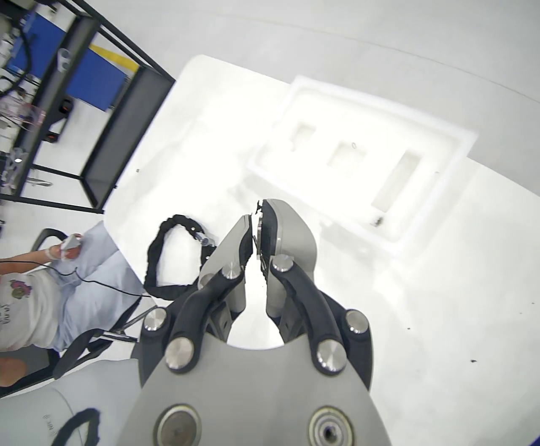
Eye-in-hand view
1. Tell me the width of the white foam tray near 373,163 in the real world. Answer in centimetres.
20.6 centimetres.
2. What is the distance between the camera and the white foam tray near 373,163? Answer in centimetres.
31.6 centimetres.
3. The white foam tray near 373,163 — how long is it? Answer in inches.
12.2 inches.
